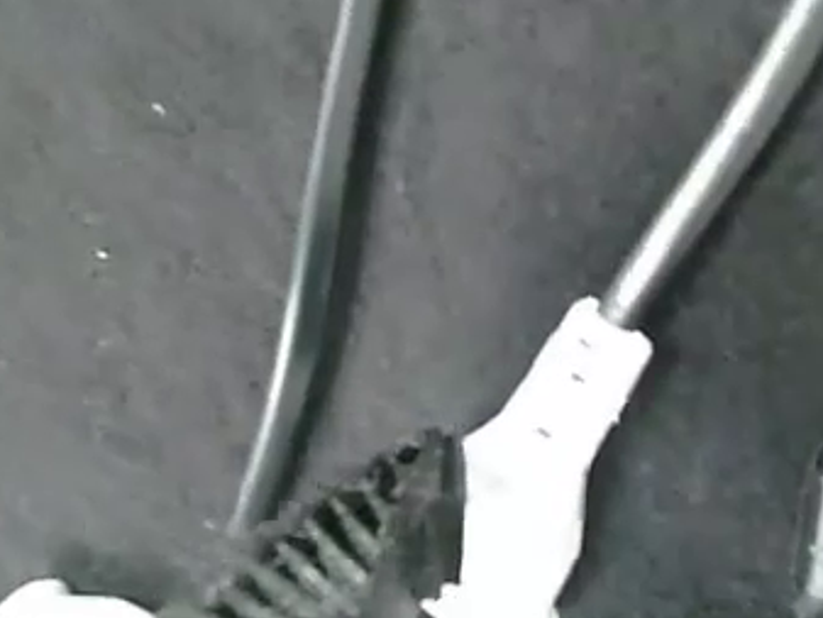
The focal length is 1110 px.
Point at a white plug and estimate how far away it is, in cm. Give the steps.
Position in the image: (533, 453)
Endpoints: (467, 503), (580, 541)
Apparent size = sqrt((580 - 467)^2 + (541 - 503)^2) = 119 px
Physical size ≈ 1.4 cm
Distance = focal length * physical size / apparent size = 1110 * 1.4 / 119 = 13.1 cm
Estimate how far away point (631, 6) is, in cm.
11.2
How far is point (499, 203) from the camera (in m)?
0.12
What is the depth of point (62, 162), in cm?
13.4
